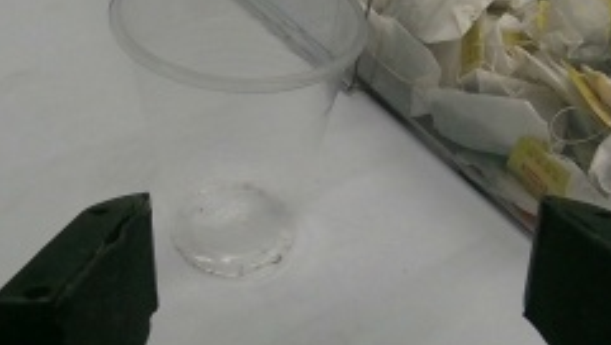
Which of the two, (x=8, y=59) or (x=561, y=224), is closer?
(x=561, y=224)

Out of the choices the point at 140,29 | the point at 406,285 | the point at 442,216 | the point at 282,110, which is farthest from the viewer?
the point at 442,216

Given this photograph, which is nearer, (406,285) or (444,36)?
(406,285)

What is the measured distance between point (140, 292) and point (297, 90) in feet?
0.22

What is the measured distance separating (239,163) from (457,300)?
0.11 metres

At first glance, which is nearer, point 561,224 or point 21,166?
point 561,224

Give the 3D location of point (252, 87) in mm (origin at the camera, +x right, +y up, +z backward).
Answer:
(-13, 20, -132)

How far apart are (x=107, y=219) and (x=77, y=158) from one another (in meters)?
0.16

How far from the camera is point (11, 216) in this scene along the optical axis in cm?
21.0

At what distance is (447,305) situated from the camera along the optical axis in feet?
0.68

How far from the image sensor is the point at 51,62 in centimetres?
28.3

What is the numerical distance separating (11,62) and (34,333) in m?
0.26

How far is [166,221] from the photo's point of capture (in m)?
0.21

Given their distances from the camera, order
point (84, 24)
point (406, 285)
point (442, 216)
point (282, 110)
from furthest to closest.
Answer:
point (84, 24)
point (442, 216)
point (406, 285)
point (282, 110)

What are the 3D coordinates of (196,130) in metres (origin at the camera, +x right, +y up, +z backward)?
(-0.029, 0.011, -0.147)

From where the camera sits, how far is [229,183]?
6.46 inches

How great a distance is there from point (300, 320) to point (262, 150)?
0.07 metres

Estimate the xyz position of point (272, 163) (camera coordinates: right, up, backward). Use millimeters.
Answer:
(-10, 2, -160)

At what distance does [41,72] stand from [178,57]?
12.6cm

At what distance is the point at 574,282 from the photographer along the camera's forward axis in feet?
0.28

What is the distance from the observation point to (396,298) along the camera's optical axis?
0.21 m

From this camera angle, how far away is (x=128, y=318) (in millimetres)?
85

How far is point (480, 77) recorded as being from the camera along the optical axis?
0.752 feet
